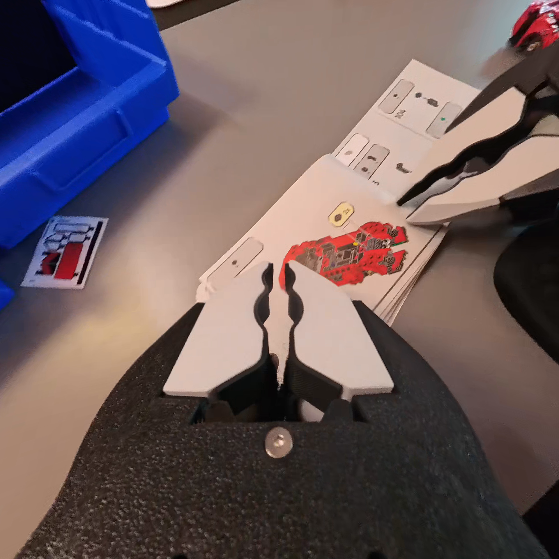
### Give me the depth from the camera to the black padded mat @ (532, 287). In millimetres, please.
173

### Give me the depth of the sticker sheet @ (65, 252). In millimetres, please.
203

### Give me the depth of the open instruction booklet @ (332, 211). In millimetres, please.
210

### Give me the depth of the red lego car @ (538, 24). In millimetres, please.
247

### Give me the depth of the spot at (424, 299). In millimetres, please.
188

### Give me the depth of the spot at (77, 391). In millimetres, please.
170

